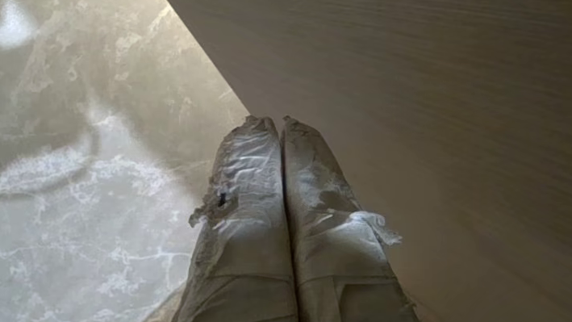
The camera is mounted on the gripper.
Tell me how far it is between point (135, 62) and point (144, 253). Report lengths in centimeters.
20.9
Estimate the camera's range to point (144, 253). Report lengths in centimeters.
56.3
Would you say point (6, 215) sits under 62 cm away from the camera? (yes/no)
yes
